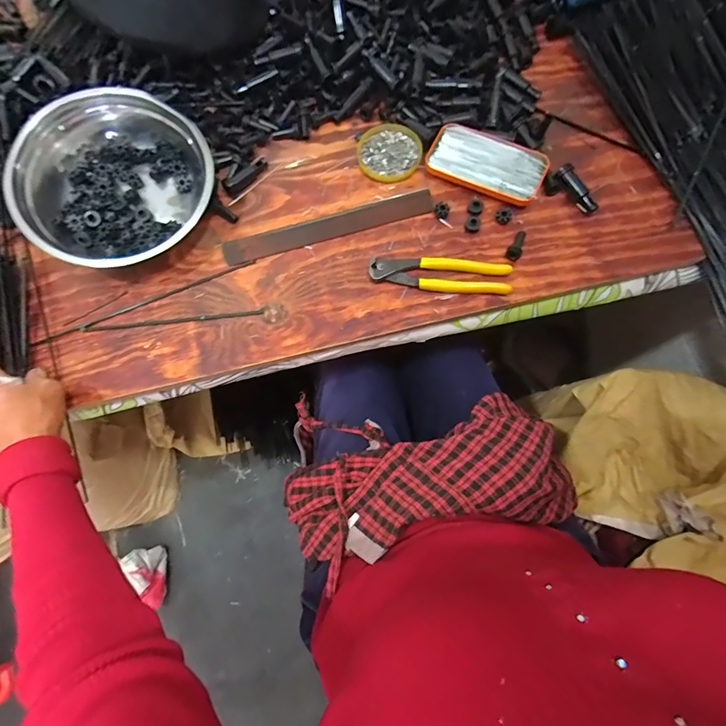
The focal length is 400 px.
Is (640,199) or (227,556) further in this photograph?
(227,556)

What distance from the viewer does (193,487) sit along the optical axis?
116.6 centimetres

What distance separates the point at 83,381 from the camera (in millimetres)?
467

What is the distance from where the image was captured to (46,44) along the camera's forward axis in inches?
23.16

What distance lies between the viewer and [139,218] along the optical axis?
508 millimetres

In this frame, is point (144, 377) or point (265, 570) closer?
point (144, 377)

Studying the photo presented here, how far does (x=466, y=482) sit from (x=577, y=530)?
6.91 inches

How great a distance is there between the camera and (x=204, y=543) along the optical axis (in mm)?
1123

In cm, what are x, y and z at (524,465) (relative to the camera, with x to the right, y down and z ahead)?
(18.8, 11.9, 46.3)

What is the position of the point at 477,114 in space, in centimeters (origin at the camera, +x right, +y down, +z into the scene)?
(15.2, -32.9, 52.8)

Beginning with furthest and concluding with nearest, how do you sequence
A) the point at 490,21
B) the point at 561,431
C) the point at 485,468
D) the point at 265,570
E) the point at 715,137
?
the point at 265,570 → the point at 561,431 → the point at 490,21 → the point at 715,137 → the point at 485,468

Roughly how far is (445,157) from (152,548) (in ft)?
3.811

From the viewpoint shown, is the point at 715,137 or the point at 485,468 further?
the point at 715,137

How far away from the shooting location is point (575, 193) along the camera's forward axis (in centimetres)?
50.0

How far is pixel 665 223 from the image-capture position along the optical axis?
50.1 centimetres

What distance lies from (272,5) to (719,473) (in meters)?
0.978

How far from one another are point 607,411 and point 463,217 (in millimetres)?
417

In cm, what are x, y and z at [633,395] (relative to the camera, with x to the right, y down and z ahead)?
(43.6, 5.3, 64.3)

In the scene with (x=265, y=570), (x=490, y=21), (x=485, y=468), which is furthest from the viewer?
(x=265, y=570)

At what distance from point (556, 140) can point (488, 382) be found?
34.5 cm

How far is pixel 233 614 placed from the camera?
1038 millimetres

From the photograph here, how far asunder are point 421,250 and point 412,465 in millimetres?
267

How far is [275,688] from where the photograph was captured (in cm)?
97.0
